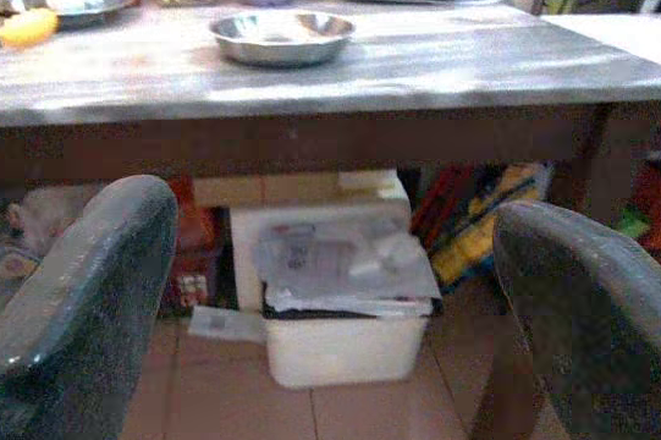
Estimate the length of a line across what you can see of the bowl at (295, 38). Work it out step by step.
Physical span ~ 13.0 cm
Edges: (216, 38), (350, 38)
Apparent span = 350 - 216 = 134 px
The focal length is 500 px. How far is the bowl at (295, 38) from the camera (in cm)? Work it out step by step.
Distance from the camera = focal length * physical span / apparent span = 500 * 13.0 / 134 = 48.5 cm
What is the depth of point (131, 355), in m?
0.079
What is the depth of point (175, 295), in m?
1.131
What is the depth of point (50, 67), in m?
0.499
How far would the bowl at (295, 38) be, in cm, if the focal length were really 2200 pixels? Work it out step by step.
Distance from the camera = focal length * physical span / apparent span = 2200 * 13.0 / 134 = 213.4 cm
